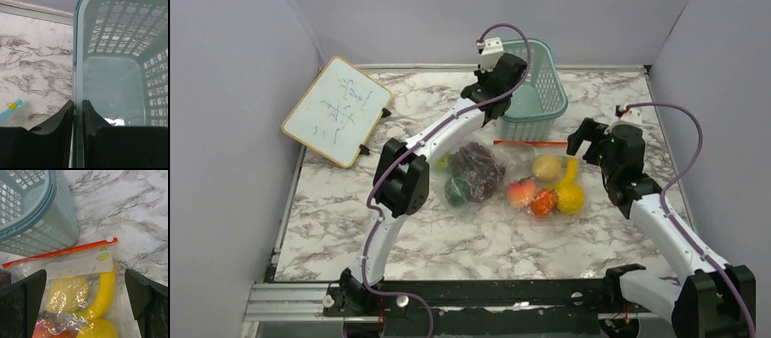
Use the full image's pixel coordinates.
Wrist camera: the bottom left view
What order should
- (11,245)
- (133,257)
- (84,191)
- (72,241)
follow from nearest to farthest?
(11,245), (133,257), (72,241), (84,191)

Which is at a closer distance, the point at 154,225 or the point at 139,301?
the point at 139,301

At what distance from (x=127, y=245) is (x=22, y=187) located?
36.9cm

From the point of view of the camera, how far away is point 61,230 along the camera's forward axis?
0.26 meters

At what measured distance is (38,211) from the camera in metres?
0.18

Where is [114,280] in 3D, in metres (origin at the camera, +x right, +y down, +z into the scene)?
(0.057, 0.050, 0.255)

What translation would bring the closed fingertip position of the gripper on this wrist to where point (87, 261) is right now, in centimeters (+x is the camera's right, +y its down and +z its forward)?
(0.7, -0.3, 12.9)

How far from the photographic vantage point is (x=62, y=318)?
0.802 ft

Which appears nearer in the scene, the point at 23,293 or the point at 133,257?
the point at 23,293

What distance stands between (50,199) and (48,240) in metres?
0.10

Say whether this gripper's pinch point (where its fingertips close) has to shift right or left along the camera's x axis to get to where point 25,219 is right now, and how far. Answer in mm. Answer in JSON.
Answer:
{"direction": "left", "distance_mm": 77}

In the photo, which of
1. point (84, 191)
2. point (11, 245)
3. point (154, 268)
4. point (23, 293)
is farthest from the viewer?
point (84, 191)

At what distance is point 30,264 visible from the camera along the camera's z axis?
33.9 cm

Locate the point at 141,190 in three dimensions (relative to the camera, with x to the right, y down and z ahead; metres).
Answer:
(0.139, -0.154, 0.326)

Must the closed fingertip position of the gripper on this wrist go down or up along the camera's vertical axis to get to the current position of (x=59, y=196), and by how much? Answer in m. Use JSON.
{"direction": "up", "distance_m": 0.118}

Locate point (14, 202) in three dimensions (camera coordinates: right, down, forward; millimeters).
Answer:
(-205, -153, 414)

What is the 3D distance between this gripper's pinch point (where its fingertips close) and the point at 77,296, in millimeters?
114

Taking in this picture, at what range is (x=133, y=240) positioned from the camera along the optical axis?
0.982 ft

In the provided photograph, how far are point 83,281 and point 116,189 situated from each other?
251mm

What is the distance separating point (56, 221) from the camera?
23.4cm

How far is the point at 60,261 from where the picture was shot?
0.31 m

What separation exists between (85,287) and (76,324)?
0.210 feet

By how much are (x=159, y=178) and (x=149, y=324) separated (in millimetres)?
354

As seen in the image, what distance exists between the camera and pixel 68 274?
0.26 m

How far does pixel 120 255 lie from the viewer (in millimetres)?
300

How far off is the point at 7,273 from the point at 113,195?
0.33 m

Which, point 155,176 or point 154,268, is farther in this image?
point 155,176
